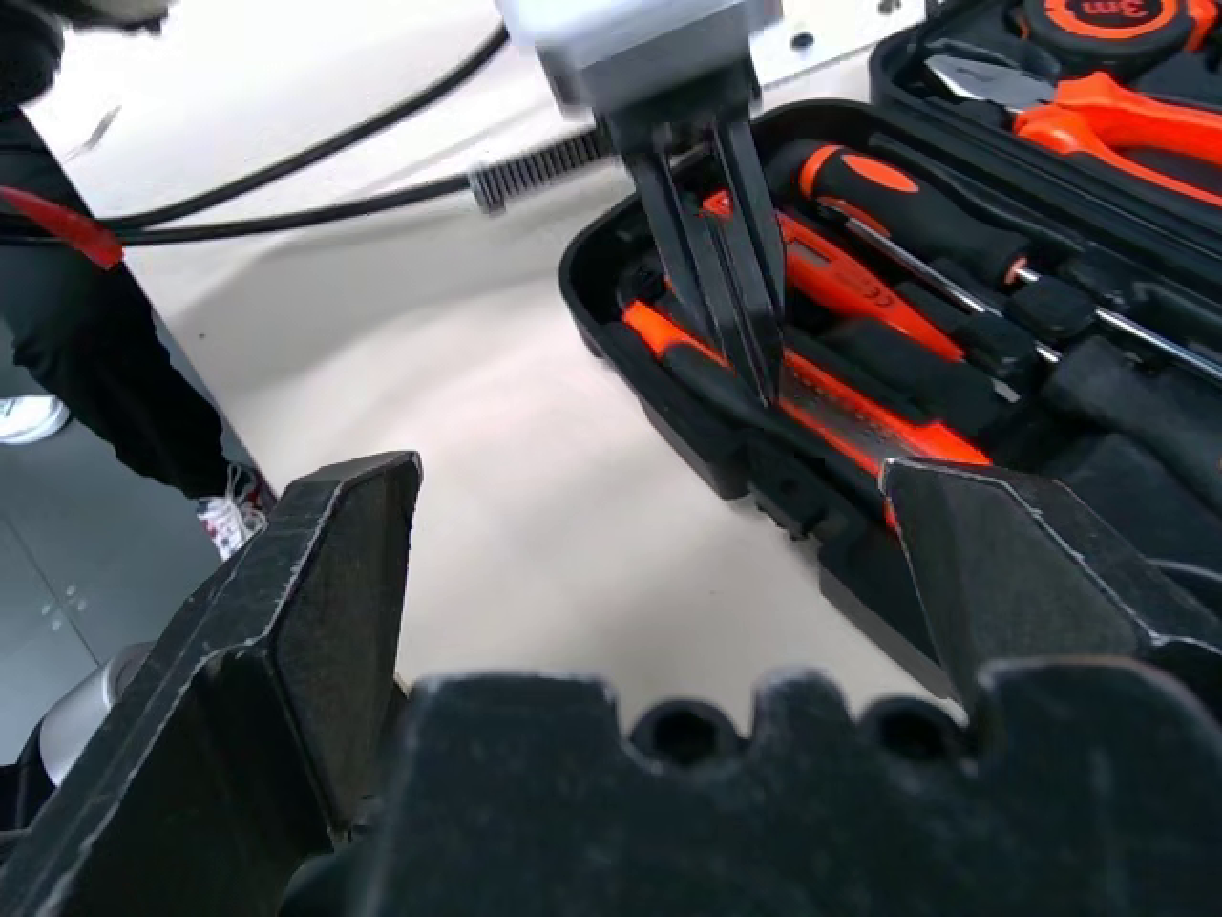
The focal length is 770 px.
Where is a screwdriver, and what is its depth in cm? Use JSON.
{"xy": [821, 268], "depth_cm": 23.7}
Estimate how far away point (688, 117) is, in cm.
18.3
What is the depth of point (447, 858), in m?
0.043
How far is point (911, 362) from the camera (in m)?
0.214
